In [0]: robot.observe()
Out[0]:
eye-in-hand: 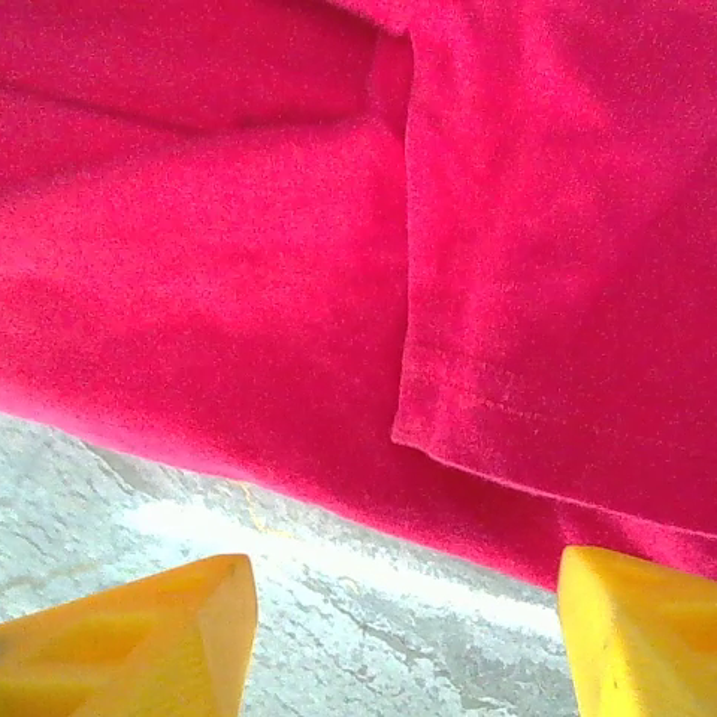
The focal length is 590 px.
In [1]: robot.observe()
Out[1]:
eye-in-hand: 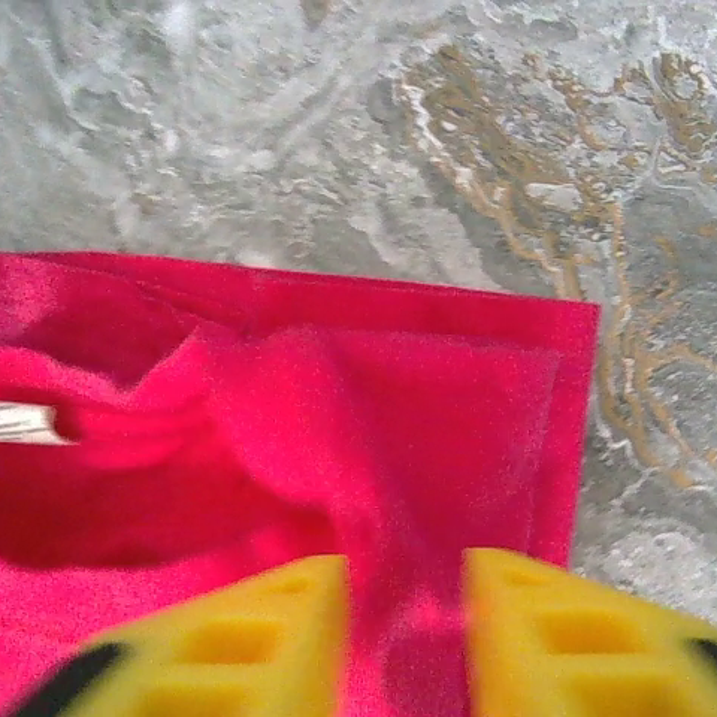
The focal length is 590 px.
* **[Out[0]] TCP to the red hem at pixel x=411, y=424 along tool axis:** 5.7 cm
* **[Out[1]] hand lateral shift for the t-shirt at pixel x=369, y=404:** Left by 0.9 cm
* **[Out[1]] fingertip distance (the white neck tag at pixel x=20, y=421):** 13.2 cm
